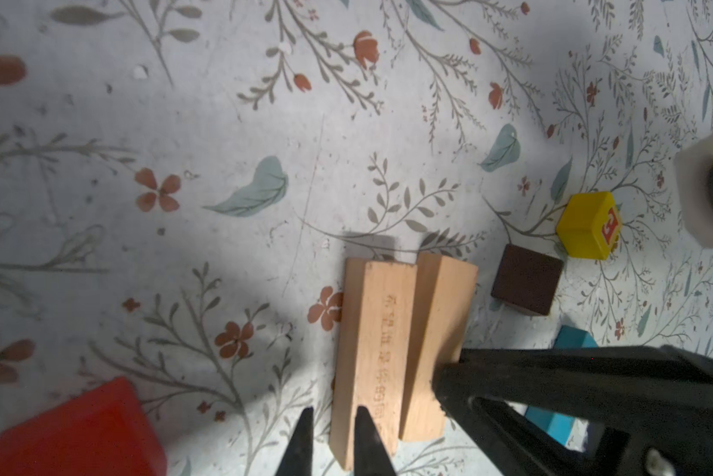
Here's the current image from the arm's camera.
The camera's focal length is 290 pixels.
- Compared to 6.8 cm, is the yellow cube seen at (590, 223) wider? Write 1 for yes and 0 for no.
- 0
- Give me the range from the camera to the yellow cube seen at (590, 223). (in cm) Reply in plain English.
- In camera coordinates, the yellow cube seen at (590, 223) has a depth of 16.9 cm.
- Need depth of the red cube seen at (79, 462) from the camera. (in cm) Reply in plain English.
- The range from the camera to the red cube seen at (79, 462) is 7.0 cm.
